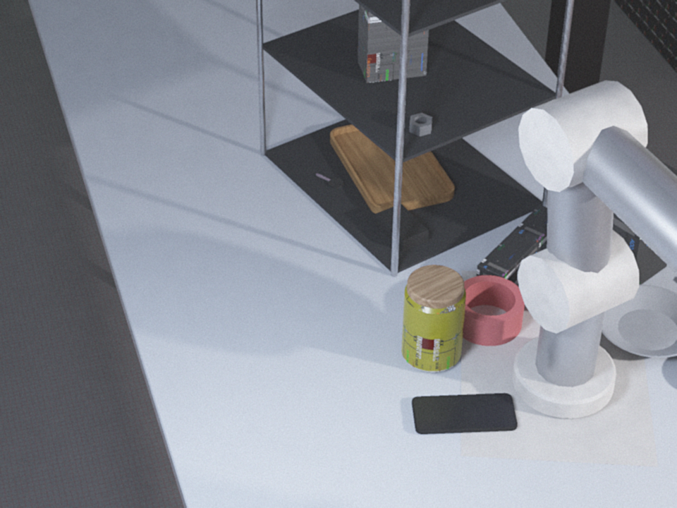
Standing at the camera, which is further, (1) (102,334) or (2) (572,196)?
(1) (102,334)

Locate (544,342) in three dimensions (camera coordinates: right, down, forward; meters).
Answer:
(0.285, 0.122, 2.081)

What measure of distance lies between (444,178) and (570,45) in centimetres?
154.7

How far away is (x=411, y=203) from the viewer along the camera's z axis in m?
2.441

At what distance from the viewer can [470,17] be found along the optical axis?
291.1 cm

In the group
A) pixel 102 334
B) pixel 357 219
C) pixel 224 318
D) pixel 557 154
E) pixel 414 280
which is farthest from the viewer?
pixel 102 334

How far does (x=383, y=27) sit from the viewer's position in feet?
7.499

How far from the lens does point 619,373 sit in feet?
7.136

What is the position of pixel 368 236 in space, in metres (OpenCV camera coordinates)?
(0.048, -0.029, 2.398)

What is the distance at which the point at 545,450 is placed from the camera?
6.760 feet

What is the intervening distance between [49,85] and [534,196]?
2187 millimetres

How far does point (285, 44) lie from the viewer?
2.427 meters

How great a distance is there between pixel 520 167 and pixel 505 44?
38.5 centimetres

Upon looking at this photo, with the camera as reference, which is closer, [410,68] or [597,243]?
[597,243]

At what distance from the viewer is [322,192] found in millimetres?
2481

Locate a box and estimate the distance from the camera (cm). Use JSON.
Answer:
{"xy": [407, 228], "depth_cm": 237.6}

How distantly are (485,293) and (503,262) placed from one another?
61 mm

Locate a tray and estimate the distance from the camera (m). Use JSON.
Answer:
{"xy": [380, 173], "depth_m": 2.518}

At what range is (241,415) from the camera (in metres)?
2.106
